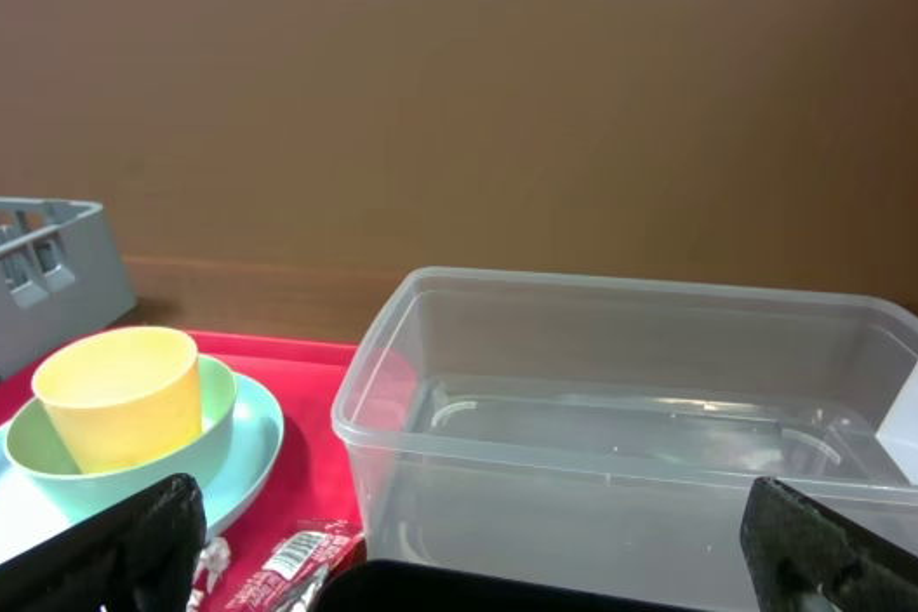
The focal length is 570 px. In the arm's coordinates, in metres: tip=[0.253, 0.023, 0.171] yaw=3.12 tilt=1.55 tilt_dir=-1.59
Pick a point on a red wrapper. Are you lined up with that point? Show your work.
Red wrapper: at (282, 585)
Going straight down, the gripper lands: below the picture
Gap right in the picture ≈ -0.084 m
Gap up in the picture ≈ 0.104 m
Picture right, in the arm's axes = (cos(yaw), sin(yaw)) = (cos(3.12), sin(3.12)) = (-1.000, 0.022)
Picture up, in the arm's axes = (-sin(yaw), cos(yaw)) = (-0.022, -1.000)
Move = gap right * picture right + gap up * picture up = -0.084 * (-1.000, 0.022) + 0.104 * (-0.022, -1.000) = (0.082, -0.106) m
Target = tip + move = (0.253, 0.023) + (0.082, -0.106) = (0.335, -0.083) m
Length of the move = sqrt(0.082^2 + (-0.106)^2) = 0.134 m
Lined up (within 0.02 m)? 0.134 >= 0.02, so no
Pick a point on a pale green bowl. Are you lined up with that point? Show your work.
Pale green bowl: at (82, 492)
Going straight down, the gripper lands: below the picture
Gap right in the picture ≈ -0.189 m
Gap up in the picture ≈ 0.134 m
Picture right, in the arm's axes = (cos(yaw), sin(yaw)) = (cos(3.12), sin(3.12)) = (-1.000, 0.022)
Picture up, in the arm's axes = (-sin(yaw), cos(yaw)) = (-0.022, -1.000)
Move = gap right * picture right + gap up * picture up = -0.189 * (-1.000, 0.022) + 0.134 * (-0.022, -1.000) = (0.186, -0.138) m
Target = tip + move = (0.253, 0.023) + (0.186, -0.138) = (0.439, -0.115) m
Length of the move = sqrt(0.186^2 + (-0.138)^2) = 0.232 m
Lined up (within 0.02 m)? 0.232 >= 0.02, so no
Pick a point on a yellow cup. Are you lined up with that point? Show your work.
Yellow cup: at (143, 428)
Going straight down, the gripper lands: below the picture
Gap right in the picture ≈ -0.162 m
Gap up in the picture ≈ 0.151 m
Picture right, in the arm's axes = (cos(yaw), sin(yaw)) = (cos(3.12), sin(3.12)) = (-1.000, 0.022)
Picture up, in the arm's axes = (-sin(yaw), cos(yaw)) = (-0.022, -1.000)
Move = gap right * picture right + gap up * picture up = -0.162 * (-1.000, 0.022) + 0.151 * (-0.022, -1.000) = (0.159, -0.155) m
Target = tip + move = (0.253, 0.023) + (0.159, -0.155) = (0.412, -0.132) m
Length of the move = sqrt(0.159^2 + (-0.155)^2) = 0.222 m
Lined up (within 0.02 m)? 0.222 >= 0.02, so no
